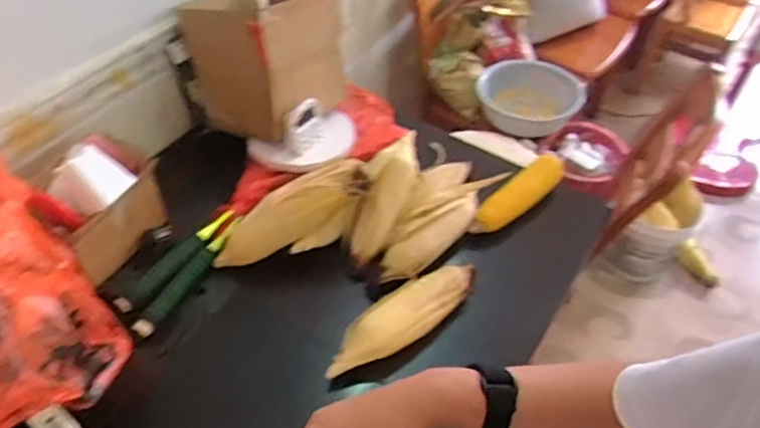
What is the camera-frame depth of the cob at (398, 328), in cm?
88.2
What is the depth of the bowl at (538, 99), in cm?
166.5
